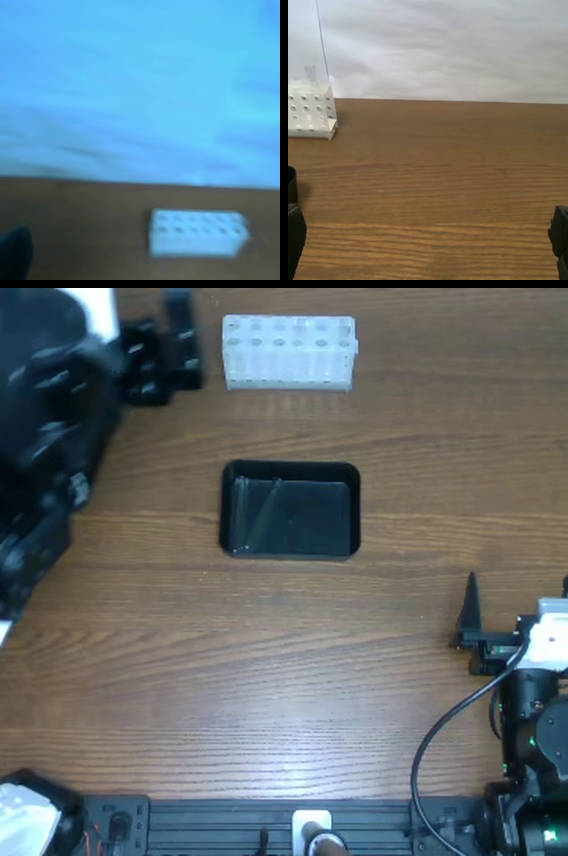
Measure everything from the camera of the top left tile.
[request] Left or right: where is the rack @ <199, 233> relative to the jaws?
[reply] right
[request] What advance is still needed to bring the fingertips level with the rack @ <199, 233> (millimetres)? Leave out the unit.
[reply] 296
